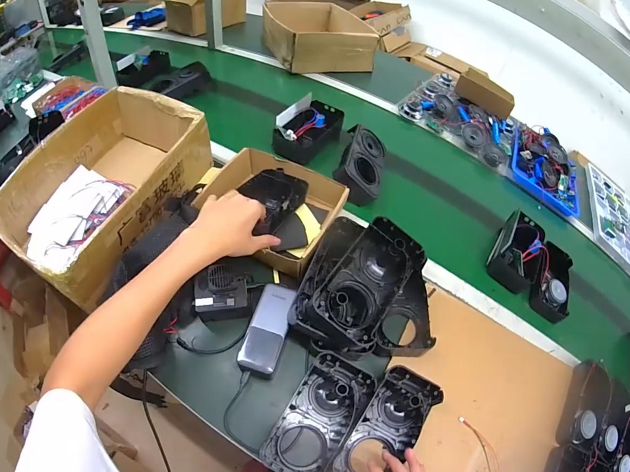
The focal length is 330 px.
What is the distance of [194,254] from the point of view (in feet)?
1.230

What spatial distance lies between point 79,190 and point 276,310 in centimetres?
47.5

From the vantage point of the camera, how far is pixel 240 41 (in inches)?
49.33

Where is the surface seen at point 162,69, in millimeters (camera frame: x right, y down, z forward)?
(-503, -569, 933)

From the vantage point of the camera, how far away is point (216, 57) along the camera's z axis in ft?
3.598

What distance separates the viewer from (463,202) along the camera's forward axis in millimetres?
663

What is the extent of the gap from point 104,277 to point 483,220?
728 mm

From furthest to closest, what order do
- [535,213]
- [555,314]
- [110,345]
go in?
[535,213] → [555,314] → [110,345]

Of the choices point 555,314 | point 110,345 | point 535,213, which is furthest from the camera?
point 535,213

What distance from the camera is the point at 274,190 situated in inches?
23.34

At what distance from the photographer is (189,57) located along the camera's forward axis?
1.166 metres

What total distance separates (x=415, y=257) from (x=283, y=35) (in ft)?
2.597

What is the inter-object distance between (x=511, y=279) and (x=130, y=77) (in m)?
1.181

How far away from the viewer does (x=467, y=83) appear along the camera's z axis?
2.860ft

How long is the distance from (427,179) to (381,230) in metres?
0.286

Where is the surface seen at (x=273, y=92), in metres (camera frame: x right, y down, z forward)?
(-0.134, -0.477, 1.023)

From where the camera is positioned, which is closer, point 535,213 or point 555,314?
point 555,314

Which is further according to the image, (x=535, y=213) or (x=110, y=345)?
(x=535, y=213)

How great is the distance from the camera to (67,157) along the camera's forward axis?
0.565 metres

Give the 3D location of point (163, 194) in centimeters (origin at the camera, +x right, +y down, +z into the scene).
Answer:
(-25.4, -7.3, 51.7)

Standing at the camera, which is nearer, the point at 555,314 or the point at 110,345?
the point at 110,345

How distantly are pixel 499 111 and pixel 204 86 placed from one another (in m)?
0.892

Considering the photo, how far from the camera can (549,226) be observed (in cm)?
70.8
